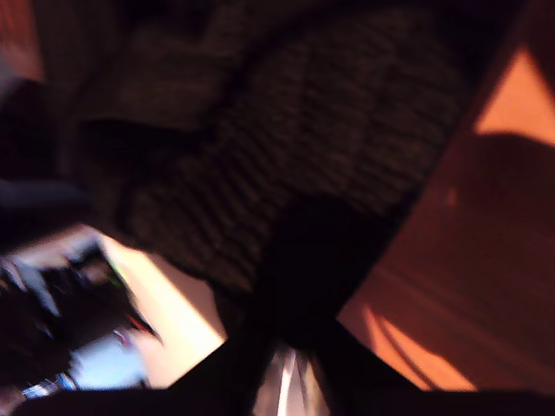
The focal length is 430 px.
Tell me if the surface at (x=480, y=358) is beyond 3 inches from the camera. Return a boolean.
True

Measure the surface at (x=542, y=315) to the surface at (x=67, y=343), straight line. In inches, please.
Approximately 14.9 inches.

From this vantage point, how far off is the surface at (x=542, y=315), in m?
Close to 0.103 metres.

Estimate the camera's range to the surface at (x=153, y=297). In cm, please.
Estimated at 36.1 centimetres.

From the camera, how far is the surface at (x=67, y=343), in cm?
37.7 centimetres from the camera.

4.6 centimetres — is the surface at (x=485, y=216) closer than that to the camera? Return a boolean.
False

